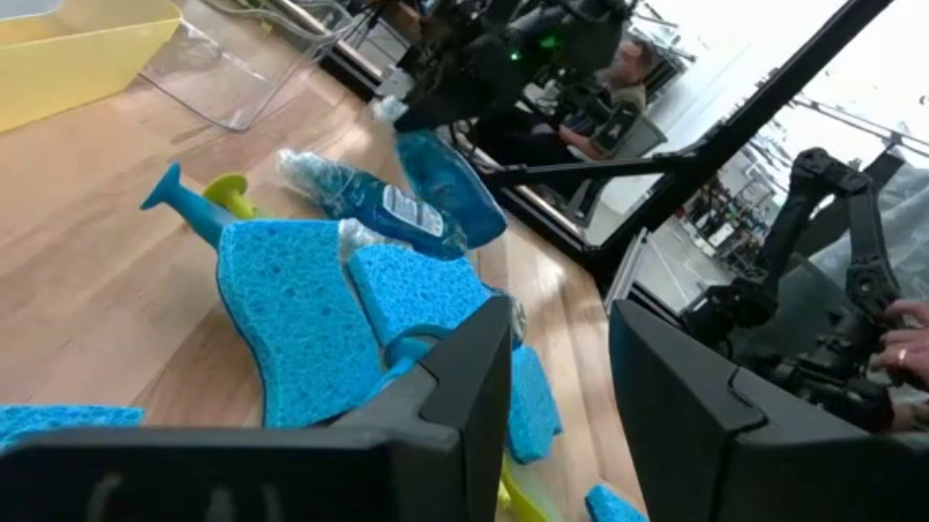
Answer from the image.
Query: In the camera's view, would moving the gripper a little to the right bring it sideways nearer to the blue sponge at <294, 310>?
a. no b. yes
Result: a. no
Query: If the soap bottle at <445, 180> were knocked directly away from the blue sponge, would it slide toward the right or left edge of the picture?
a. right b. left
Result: a. right
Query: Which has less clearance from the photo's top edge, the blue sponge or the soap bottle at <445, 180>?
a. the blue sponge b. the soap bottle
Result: b. the soap bottle
